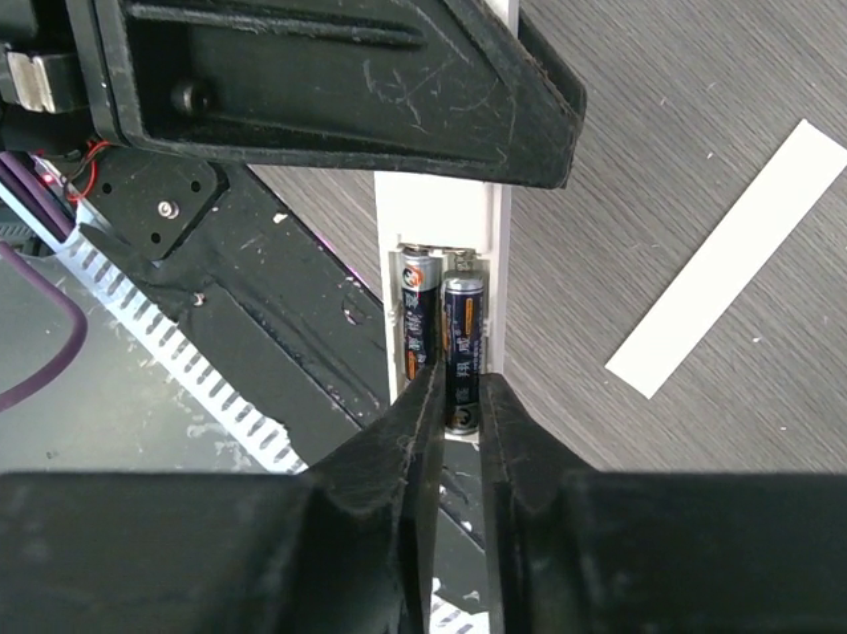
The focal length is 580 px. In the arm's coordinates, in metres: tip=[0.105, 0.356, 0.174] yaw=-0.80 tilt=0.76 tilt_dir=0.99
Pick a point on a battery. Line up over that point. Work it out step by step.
Battery: at (462, 283)
Going straight down, the gripper lands at: (460, 382)
Error right in the picture: about 0.002 m
Error up in the picture: about 0.027 m
Picture right, in the arm's axes = (cos(yaw), sin(yaw)) = (cos(-0.80), sin(-0.80)) = (0.697, -0.717)
Picture up, in the arm's axes = (-sin(yaw), cos(yaw)) = (0.717, 0.697)
Move = error right * picture right + error up * picture up = 0.002 * (0.697, -0.717) + 0.027 * (0.717, 0.697) = (0.021, 0.017) m
Target = tip + move = (0.105, 0.356) + (0.021, 0.017) = (0.126, 0.373) m
Length of the move = sqrt(0.021^2 + 0.017^2) = 0.027 m
Lined up already (within 0.02 m)? 0.027 >= 0.02, so no
